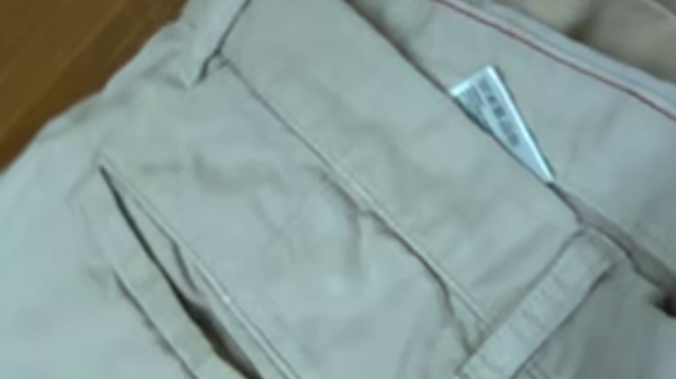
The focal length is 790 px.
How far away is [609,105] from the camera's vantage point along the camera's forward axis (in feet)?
0.714

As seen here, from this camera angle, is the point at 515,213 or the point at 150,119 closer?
the point at 515,213

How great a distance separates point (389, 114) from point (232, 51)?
0.061 meters

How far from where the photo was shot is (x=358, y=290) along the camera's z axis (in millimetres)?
235

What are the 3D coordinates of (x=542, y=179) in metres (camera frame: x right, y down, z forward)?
(0.056, -0.002, 0.223)

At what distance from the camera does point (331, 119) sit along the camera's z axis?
0.799 feet

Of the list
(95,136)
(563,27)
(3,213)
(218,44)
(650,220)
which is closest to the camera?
(650,220)

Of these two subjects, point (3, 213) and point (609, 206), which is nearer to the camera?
point (609, 206)

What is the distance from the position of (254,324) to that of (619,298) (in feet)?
0.355

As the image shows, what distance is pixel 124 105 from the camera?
284mm

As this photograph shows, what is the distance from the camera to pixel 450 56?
23.6 cm

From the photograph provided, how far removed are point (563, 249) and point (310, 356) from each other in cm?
8.1

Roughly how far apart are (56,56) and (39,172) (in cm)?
6.9

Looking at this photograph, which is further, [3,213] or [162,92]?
[3,213]

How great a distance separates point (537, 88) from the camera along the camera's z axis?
0.225 m

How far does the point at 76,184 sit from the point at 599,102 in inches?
7.30

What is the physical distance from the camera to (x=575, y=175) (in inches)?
8.69

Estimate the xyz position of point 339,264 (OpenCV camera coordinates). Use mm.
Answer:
(0, 23, 238)

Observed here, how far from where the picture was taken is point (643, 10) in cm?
22.7

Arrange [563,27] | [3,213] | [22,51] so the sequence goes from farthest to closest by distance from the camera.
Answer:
[22,51], [3,213], [563,27]

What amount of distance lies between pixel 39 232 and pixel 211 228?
8.5cm

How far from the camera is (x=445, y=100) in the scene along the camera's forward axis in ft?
0.760

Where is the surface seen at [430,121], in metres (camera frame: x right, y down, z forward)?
(0.026, -0.019, 0.232)
